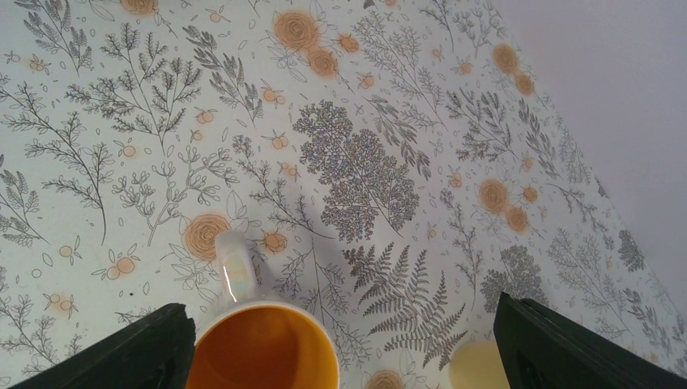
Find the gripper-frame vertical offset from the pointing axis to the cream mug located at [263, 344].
Move the gripper 16.3cm down.
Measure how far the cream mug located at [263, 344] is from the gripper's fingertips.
22.4cm, roughly.
